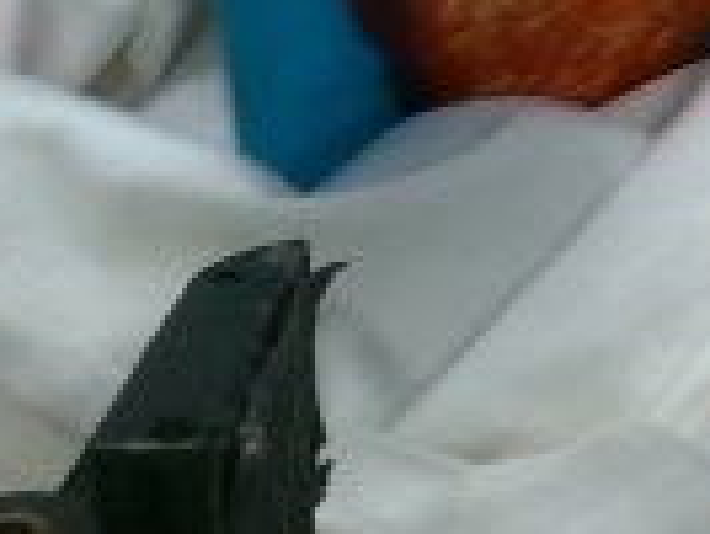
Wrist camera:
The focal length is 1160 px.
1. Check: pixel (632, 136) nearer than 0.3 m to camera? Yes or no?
yes
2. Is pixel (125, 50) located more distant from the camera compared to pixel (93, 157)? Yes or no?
yes
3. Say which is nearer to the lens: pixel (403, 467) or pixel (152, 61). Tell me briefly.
Pixel (403, 467) sits closer.
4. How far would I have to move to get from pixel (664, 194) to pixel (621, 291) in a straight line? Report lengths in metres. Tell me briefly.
I get 0.014 m.
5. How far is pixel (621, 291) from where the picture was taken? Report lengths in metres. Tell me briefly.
Its depth is about 0.147 m.
